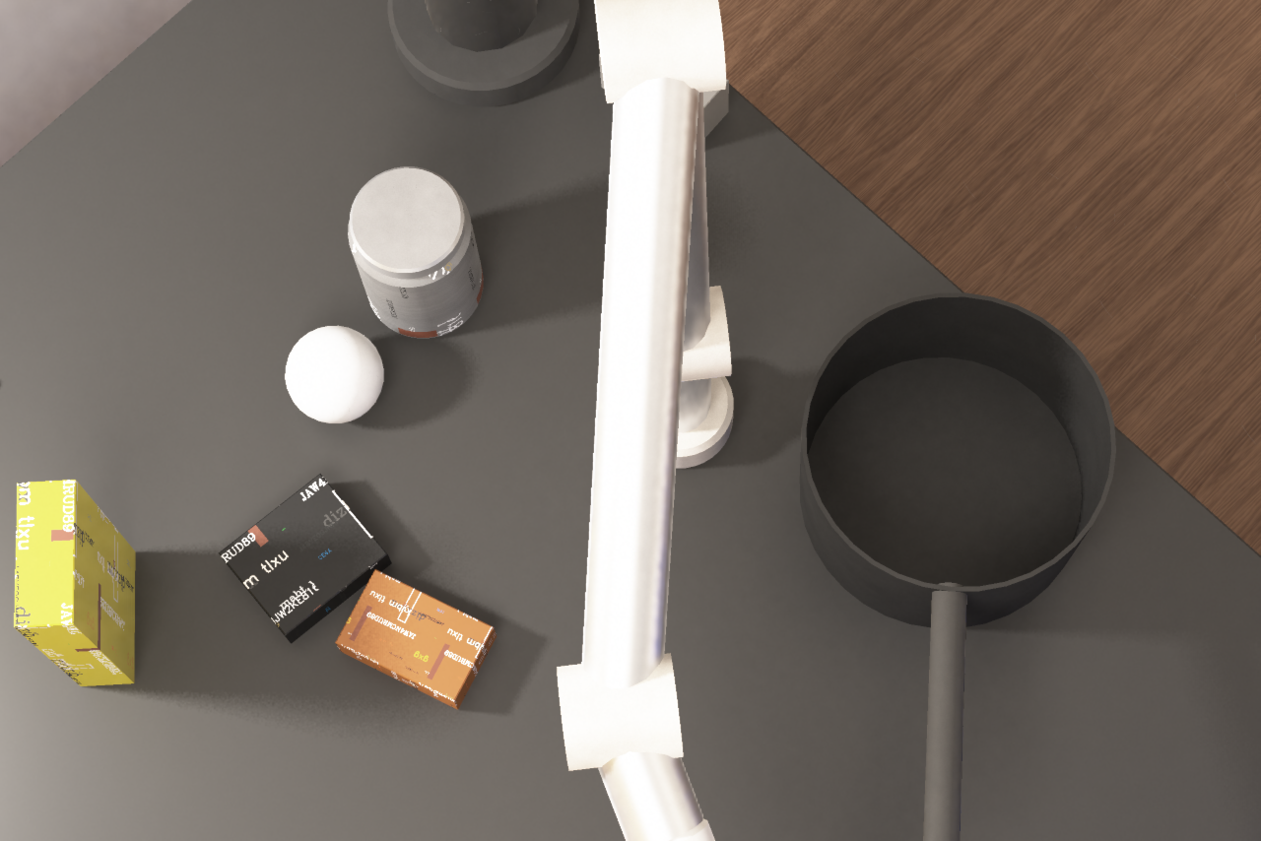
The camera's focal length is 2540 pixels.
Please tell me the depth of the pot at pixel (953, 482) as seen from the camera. ~172cm
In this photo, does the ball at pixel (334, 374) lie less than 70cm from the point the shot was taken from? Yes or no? no
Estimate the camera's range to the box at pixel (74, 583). ~154cm
